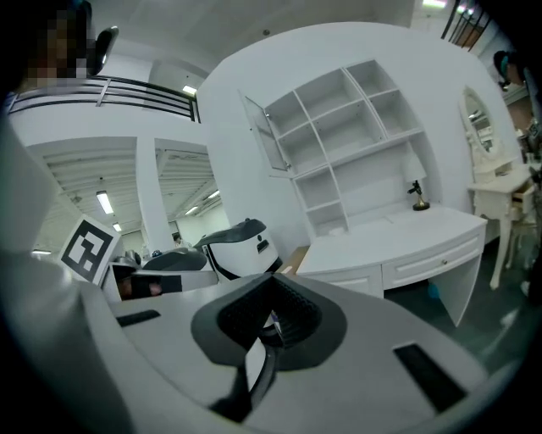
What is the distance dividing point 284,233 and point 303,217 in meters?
0.448

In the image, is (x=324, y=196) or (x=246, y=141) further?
(x=246, y=141)

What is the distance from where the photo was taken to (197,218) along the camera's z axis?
539.7 cm

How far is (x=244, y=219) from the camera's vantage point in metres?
1.563

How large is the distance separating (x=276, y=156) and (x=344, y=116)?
0.619 m

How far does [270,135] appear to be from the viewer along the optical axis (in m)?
0.806

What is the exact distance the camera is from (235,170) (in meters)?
1.493

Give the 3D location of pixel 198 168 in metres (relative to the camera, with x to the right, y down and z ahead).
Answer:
(-1.740, -1.084, 2.671)

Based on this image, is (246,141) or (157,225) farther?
(246,141)

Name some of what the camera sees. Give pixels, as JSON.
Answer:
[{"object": "dressing table", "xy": [500, 181]}]

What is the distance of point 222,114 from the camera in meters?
1.435

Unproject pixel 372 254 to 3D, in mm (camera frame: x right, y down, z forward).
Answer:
(456, 185, 485)

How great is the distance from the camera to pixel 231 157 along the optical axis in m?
1.484

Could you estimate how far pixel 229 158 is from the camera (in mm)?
1502

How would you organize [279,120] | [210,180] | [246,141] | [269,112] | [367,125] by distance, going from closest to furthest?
[367,125]
[269,112]
[279,120]
[246,141]
[210,180]

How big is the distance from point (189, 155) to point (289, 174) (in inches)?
89.41

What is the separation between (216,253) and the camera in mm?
878

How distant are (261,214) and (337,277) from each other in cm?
104.4
